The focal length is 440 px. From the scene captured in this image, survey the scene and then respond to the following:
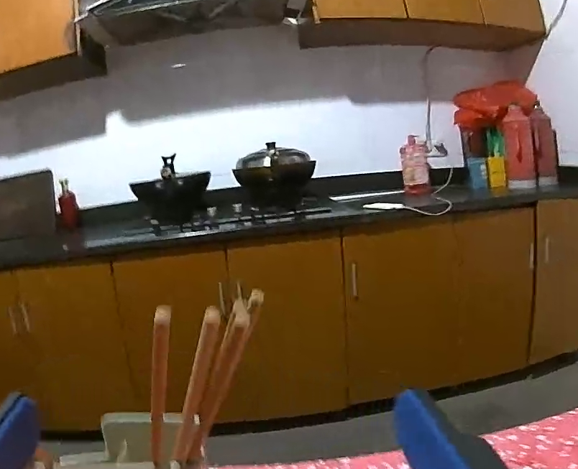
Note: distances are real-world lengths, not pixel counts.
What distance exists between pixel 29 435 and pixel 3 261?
1546 millimetres

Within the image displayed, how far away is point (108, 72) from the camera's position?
6.032 feet

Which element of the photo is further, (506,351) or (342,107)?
(342,107)

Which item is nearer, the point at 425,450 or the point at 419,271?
the point at 425,450

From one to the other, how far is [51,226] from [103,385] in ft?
2.72

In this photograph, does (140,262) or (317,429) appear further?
(317,429)

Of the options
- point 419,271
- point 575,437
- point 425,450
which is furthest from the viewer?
point 419,271

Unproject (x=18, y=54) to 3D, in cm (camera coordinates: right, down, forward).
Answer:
(-103.9, -75.1, 142.4)

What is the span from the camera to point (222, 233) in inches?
55.65

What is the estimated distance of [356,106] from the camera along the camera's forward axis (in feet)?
6.54

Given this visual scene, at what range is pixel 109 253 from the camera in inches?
54.39

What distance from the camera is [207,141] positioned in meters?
1.93

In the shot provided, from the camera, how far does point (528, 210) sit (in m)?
1.54

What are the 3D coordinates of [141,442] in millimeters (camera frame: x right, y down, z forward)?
(-109, 159, 298)

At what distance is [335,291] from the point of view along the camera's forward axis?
148.9 centimetres

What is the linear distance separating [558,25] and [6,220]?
274.1 centimetres

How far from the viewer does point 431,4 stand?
1.61 metres

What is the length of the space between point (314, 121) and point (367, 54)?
1.413ft

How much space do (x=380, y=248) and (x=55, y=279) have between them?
111.6 centimetres

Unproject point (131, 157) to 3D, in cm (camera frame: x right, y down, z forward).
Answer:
(-70.1, -35.6, 189.5)

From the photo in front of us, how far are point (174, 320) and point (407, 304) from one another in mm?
813

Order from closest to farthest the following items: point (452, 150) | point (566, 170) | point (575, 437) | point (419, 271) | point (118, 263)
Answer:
point (575, 437), point (118, 263), point (419, 271), point (566, 170), point (452, 150)

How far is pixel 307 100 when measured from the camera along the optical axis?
196.3cm
